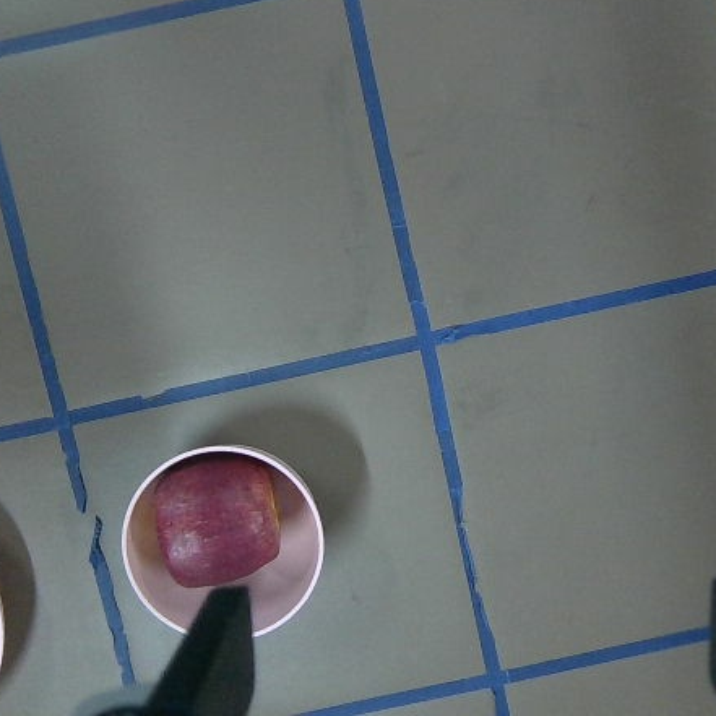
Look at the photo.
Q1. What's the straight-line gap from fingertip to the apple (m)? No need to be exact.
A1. 0.31

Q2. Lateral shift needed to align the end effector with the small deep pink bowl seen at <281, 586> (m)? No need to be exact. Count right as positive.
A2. -0.10

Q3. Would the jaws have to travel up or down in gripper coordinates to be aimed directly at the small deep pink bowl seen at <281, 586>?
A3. down

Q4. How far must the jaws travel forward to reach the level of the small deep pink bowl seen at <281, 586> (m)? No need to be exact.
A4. 0.31

